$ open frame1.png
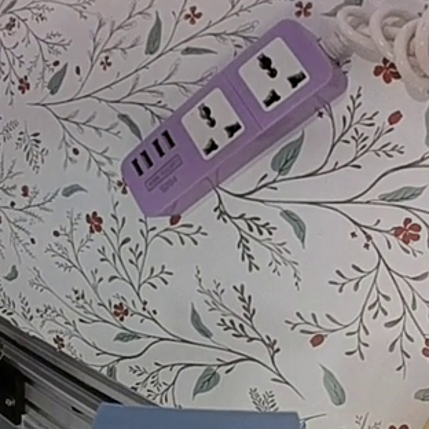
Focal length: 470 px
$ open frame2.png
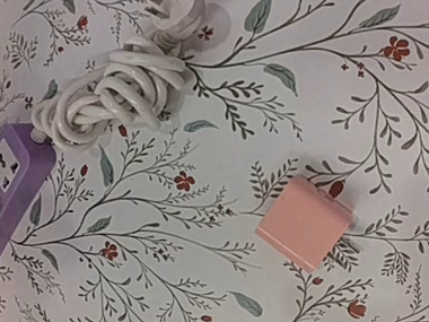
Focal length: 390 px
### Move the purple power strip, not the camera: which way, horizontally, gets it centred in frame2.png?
right

